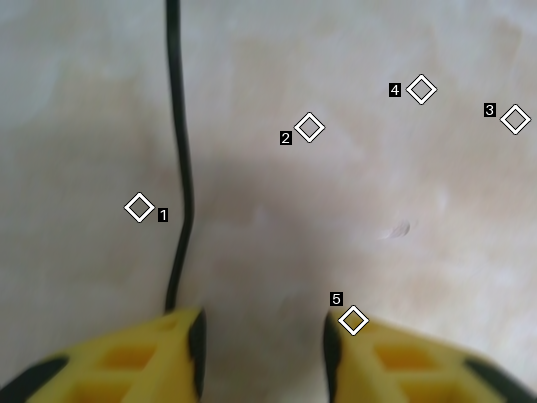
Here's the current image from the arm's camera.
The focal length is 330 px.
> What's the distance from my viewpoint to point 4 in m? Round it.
Roughly 0.10 m from the viewpoint.
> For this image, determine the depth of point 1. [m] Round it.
Roughly 0.09 m from the viewpoint.
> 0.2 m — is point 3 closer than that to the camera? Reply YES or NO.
YES.
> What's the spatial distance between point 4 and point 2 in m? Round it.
Roughly 0.04 m.
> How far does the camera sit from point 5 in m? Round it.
Close to 0.08 m.
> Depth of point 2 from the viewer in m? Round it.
0.10 m, roughly.
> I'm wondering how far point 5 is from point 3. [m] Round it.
It comes to 0.09 m.
